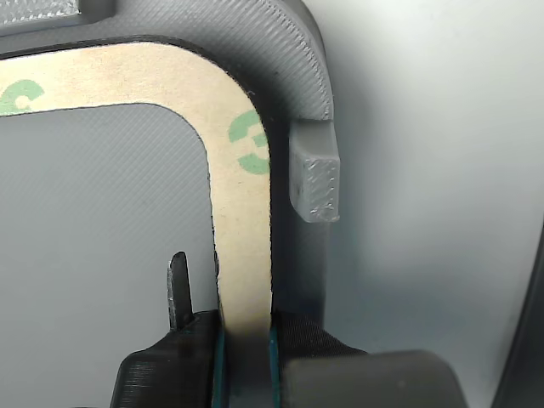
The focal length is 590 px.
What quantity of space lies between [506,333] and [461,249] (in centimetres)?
4.6

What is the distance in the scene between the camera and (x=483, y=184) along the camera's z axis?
0.580 ft

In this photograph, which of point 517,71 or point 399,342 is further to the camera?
point 399,342

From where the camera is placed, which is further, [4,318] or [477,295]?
[477,295]

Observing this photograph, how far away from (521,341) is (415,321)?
4.7cm

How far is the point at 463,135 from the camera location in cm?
16.9

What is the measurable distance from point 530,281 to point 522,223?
0.026 m

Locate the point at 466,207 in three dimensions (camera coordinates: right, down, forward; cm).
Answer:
(5.9, -0.3, 18.1)

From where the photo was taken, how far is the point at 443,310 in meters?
0.200

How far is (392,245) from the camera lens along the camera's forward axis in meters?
0.188

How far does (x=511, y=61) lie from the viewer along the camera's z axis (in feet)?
0.517

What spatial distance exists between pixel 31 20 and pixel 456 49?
11.8 centimetres

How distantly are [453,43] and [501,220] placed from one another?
0.205 feet

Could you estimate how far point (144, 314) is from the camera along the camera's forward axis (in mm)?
147

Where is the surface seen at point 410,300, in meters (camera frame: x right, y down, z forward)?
(0.044, 0.029, 0.198)

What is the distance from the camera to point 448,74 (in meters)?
0.160

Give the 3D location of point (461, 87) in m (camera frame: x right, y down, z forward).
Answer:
(0.053, -0.038, 0.162)

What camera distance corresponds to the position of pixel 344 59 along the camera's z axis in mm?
159

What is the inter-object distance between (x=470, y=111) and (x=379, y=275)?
6.3 cm

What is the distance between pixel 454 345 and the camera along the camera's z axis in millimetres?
208
